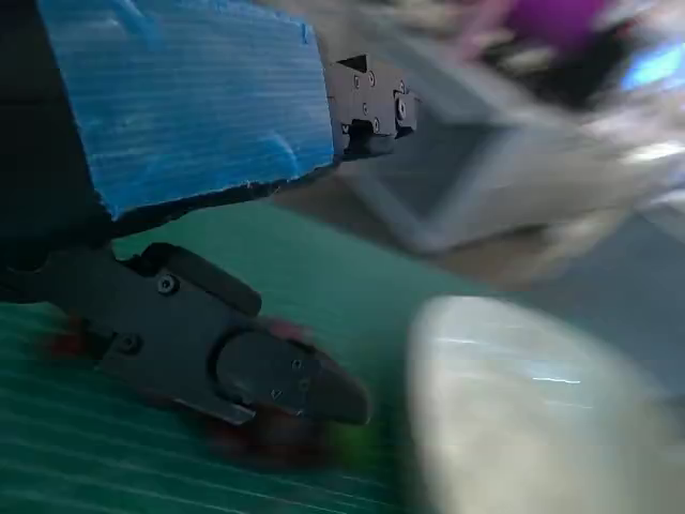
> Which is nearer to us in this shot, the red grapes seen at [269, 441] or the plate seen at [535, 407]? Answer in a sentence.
Between the red grapes seen at [269, 441] and the plate seen at [535, 407], the one more in the foreground is the red grapes.
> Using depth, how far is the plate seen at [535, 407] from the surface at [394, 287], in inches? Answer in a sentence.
The plate seen at [535, 407] and the surface at [394, 287] sit about 6.4 inches from each other.
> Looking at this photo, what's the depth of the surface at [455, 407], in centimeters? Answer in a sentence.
From the lens, the surface at [455, 407] is about 32.2 centimeters away.
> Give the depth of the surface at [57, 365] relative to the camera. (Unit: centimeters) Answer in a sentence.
The range from the camera to the surface at [57, 365] is 22.9 centimeters.
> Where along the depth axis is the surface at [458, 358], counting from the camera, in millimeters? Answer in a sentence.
Along the camera's viewing axis, the surface at [458, 358] is 339 millimeters out.
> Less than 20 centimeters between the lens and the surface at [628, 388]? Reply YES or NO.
NO
